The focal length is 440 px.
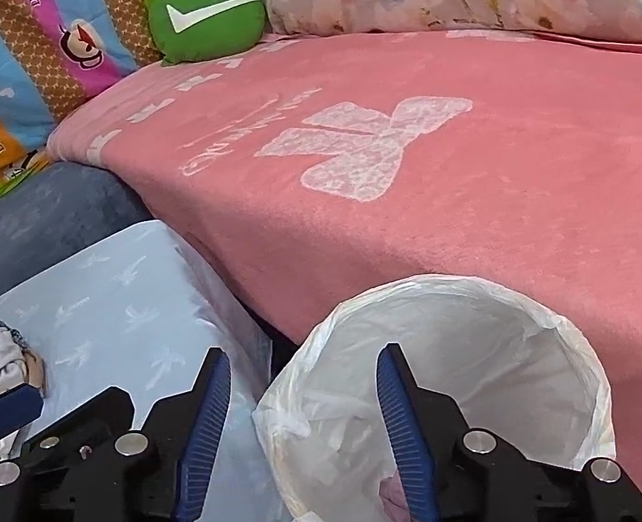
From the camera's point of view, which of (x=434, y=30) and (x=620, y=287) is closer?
(x=620, y=287)

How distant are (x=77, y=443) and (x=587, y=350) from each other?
0.319m

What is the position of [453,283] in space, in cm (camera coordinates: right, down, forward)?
(11.2, 1.9, 35.9)

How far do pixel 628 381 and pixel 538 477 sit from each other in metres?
0.295

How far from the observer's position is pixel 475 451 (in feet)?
0.253

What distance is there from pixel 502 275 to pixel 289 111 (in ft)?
1.552

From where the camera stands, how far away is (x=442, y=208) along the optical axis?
411mm

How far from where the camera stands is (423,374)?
1.403ft

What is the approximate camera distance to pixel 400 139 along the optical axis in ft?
1.729

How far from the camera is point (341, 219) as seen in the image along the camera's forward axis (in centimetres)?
43.8

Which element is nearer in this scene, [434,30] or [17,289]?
[17,289]

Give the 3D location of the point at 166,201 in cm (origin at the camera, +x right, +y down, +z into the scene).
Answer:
(-25.4, -9.7, 68.3)

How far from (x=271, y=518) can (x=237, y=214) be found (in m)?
0.367

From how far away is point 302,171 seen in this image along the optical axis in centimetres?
50.8

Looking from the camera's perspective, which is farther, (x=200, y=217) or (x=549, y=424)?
(x=200, y=217)

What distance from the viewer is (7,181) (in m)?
0.947

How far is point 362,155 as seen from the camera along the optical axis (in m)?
0.518

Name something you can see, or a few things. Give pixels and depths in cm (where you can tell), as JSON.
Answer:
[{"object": "white-lined trash bin", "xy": [498, 303], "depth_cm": 33.9}, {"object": "crumpled purple scrap", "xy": [392, 494]}]
